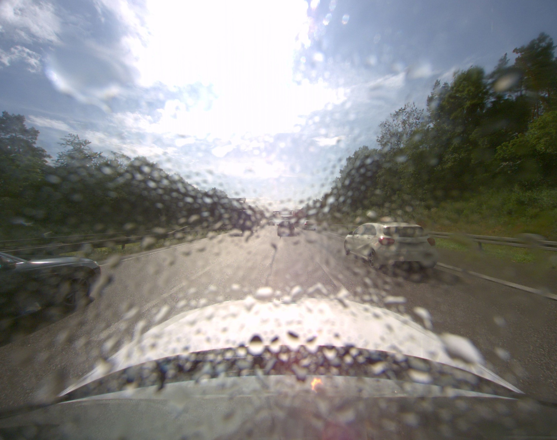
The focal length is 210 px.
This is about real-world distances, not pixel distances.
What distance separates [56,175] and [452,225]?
2246 inches

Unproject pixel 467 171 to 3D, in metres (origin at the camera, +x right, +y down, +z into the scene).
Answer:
(16.38, -4.09, 18.44)

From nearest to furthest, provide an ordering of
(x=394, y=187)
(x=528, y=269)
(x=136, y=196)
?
(x=528, y=269)
(x=394, y=187)
(x=136, y=196)

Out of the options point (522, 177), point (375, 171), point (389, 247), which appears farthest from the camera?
point (375, 171)

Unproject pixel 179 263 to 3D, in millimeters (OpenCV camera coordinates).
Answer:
(-3687, 1590, 7480)

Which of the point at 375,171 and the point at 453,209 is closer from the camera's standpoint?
the point at 453,209

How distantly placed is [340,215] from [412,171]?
110ft

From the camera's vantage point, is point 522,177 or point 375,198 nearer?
point 522,177

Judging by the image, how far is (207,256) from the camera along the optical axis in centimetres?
905

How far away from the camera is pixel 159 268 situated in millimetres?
6788

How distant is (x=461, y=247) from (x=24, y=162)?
5218 cm

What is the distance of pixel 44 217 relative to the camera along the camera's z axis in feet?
97.5

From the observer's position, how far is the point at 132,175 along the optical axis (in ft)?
168

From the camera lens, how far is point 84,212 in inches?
1404

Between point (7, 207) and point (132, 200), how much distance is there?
2506 cm

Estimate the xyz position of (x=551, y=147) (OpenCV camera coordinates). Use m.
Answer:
(15.12, -3.93, 11.69)

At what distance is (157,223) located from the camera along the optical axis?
5460 centimetres

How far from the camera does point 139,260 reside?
27.7 feet

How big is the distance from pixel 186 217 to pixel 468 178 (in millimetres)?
75060

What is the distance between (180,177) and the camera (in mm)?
74233

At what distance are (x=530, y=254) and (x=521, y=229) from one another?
11.8ft

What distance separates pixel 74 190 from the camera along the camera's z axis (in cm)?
3588

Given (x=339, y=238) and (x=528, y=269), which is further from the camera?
(x=339, y=238)
